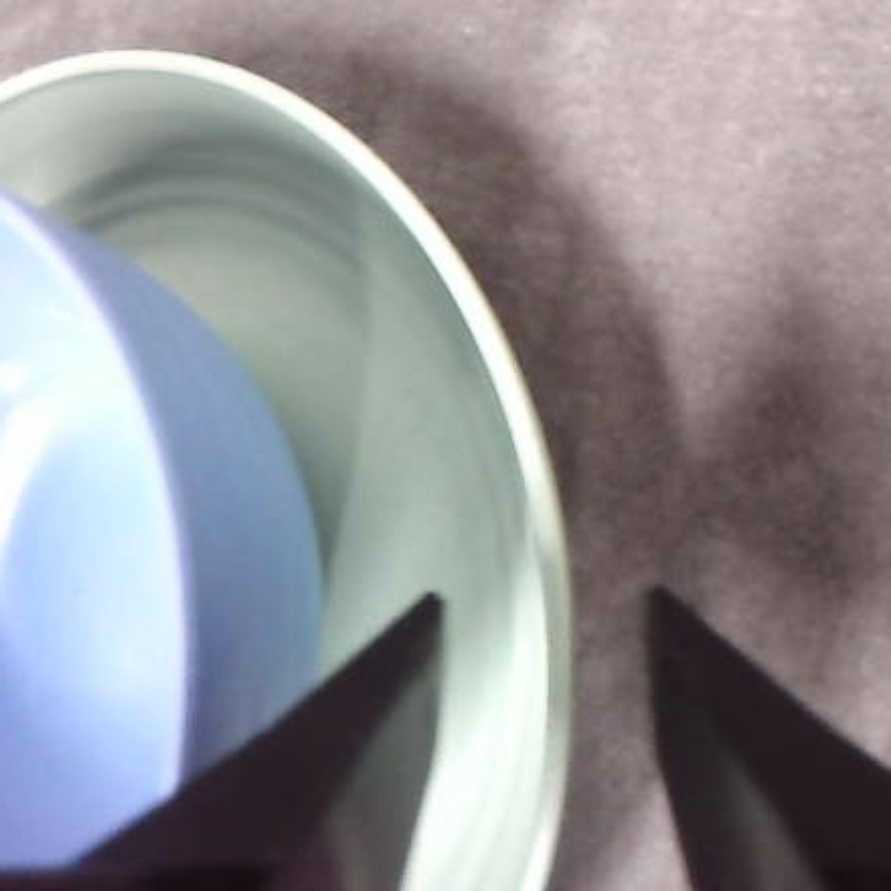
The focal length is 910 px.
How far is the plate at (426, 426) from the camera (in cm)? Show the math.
True size ≈ 14.8 cm
Edges: (87, 55), (563, 791)
Size in the image = sqrt((563 - 87)^2 + (791 - 55)^2) = 877 px
Distance from the camera = focal length * true size / size in the image = 910 * 14.8 / 877 = 15.4 cm
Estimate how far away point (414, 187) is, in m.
0.166
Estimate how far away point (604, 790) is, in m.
0.144
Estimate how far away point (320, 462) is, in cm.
16.2
